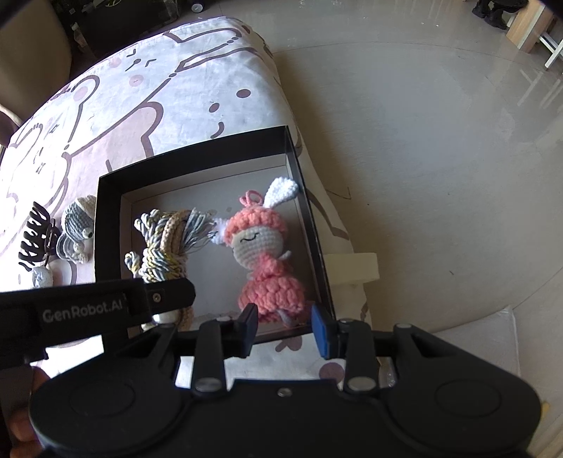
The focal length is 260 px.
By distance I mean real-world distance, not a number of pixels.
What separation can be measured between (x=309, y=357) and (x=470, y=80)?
0.879 metres

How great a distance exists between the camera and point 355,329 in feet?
0.293

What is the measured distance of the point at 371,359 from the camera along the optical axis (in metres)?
0.067

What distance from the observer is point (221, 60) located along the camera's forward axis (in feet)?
1.110

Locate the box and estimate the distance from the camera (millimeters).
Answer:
(197, 155), 232 millimeters

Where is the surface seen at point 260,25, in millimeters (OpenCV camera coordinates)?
(-81, -696, 608)

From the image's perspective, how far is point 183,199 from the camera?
0.274m

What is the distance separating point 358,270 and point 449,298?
256 mm

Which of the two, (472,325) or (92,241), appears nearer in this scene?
(92,241)

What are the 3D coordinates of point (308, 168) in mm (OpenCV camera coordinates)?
(26, -95, 309)

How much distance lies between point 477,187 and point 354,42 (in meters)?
0.522

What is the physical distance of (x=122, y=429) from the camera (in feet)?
0.118

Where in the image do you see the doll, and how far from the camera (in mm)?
[267, 268], 195 mm

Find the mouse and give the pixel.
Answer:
(77, 222)

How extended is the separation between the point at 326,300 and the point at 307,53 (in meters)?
0.659

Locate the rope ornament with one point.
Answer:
[165, 247]

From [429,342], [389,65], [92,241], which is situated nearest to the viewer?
[429,342]

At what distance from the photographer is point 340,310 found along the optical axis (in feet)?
0.847

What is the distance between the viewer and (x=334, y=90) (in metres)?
0.517

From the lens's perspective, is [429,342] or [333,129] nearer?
[429,342]

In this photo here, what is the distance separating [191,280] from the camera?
255 millimetres
